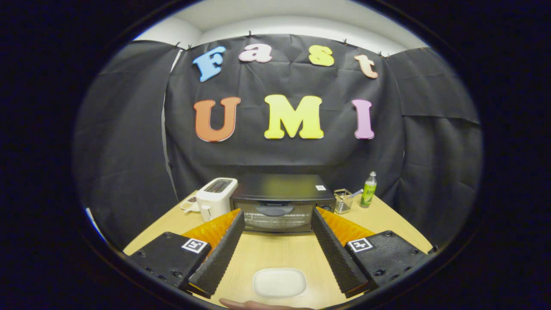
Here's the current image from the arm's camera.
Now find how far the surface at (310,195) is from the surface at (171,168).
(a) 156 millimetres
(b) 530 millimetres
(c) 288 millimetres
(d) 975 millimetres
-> (d)
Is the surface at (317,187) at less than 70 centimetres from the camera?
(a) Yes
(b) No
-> (a)
